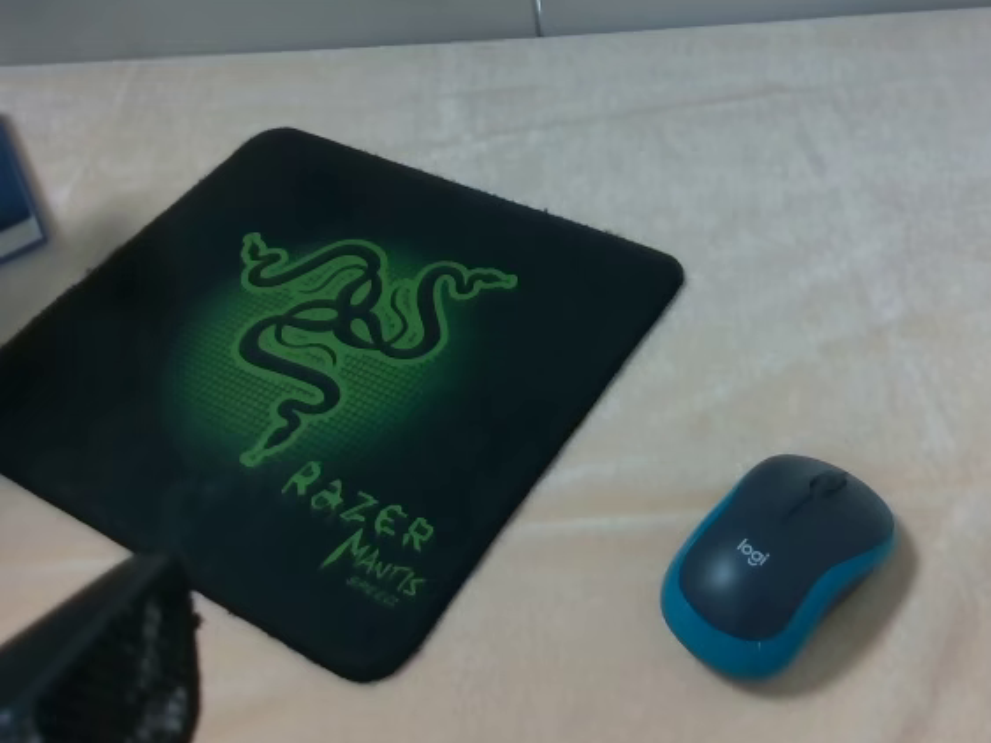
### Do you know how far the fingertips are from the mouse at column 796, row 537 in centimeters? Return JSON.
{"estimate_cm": 26.7}

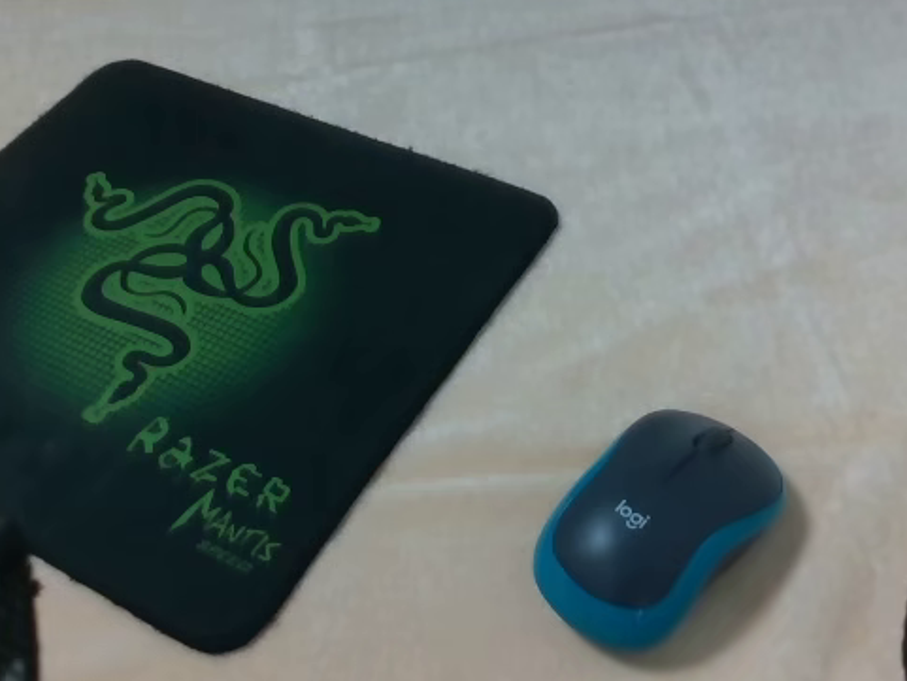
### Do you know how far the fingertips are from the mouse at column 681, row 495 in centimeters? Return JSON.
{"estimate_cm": 26.9}

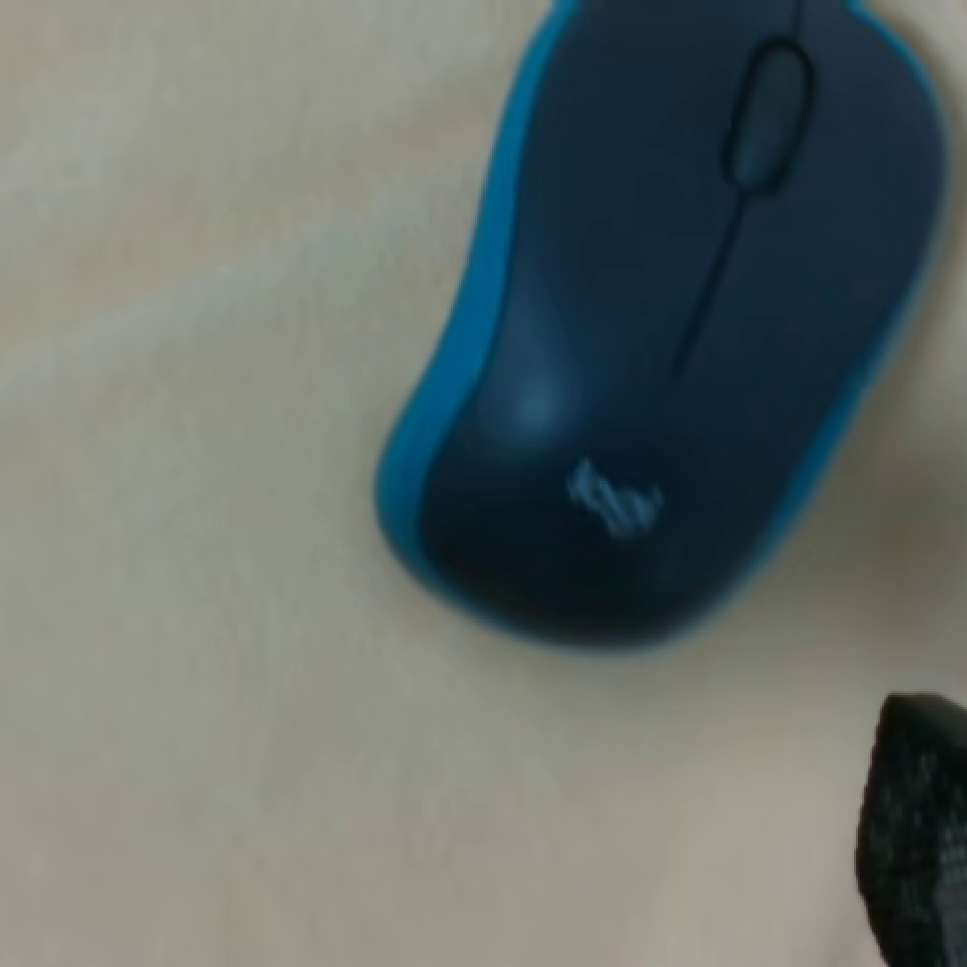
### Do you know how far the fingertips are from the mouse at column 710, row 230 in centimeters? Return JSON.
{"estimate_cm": 7.7}

